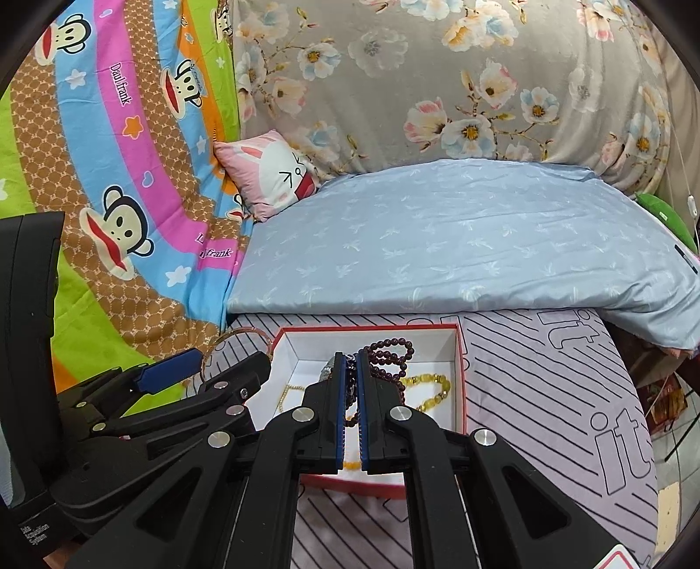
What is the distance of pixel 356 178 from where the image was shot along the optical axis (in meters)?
1.019

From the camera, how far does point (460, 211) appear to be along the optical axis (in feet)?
2.026

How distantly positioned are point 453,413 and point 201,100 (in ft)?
3.419

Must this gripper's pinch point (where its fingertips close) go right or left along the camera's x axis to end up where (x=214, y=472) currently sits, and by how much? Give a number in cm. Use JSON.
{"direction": "left", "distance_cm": 3.6}

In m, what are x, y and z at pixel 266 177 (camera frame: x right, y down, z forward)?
(-0.300, -0.413, 0.863)

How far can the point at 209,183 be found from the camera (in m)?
0.742

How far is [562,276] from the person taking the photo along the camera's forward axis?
34.4 centimetres

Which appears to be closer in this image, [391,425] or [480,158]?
[391,425]

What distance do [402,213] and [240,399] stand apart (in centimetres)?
63.4

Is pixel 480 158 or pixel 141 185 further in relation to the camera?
pixel 480 158

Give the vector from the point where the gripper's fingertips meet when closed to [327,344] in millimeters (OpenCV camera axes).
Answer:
(-33, 29, 222)

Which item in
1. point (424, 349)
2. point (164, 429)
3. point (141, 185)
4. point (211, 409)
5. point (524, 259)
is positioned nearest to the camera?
point (164, 429)

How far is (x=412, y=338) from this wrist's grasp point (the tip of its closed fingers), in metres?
0.198

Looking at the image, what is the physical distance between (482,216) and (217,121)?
2.987ft

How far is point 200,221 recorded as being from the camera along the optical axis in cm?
63.8

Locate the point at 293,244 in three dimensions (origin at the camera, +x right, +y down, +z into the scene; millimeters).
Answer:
(-143, -123, 651)

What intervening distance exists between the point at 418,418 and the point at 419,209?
66.6 cm

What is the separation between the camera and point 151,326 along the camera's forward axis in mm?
404

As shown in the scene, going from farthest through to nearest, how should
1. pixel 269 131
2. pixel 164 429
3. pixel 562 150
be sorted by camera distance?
pixel 269 131 → pixel 562 150 → pixel 164 429

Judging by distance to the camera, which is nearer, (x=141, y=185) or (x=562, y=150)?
(x=141, y=185)

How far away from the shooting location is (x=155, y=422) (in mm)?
68

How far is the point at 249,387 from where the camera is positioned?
0.123 meters

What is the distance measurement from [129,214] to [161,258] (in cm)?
13.4

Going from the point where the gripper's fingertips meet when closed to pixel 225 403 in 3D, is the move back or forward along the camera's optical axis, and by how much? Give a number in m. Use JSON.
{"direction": "back", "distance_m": 0.033}

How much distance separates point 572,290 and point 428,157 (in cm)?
84.6

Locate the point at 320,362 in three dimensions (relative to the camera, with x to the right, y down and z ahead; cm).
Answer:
(-4.5, 9.6, 37.4)

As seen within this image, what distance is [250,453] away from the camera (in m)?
0.064
